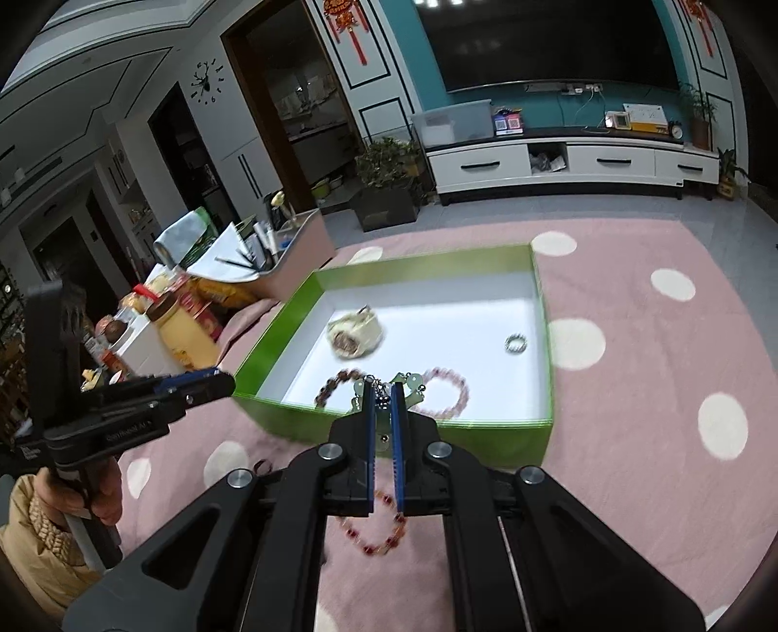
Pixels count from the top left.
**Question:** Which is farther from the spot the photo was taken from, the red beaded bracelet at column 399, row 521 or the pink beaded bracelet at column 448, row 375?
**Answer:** pink beaded bracelet

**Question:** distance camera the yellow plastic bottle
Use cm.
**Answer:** 39.7

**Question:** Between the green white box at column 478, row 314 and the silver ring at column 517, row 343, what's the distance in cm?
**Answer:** 6.4

